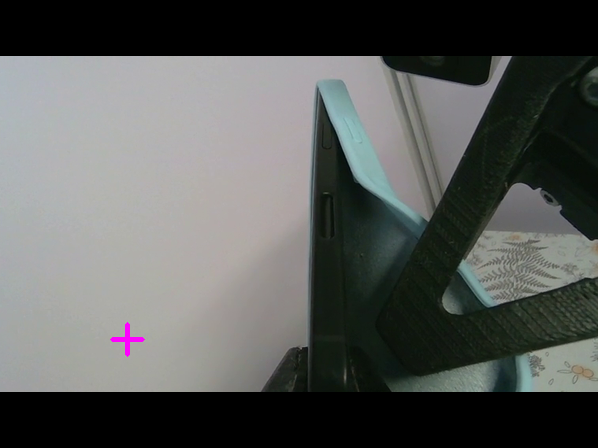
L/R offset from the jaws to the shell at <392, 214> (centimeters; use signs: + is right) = 1.8
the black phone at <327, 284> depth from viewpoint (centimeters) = 7.9
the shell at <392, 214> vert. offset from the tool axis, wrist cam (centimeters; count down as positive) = -4.0
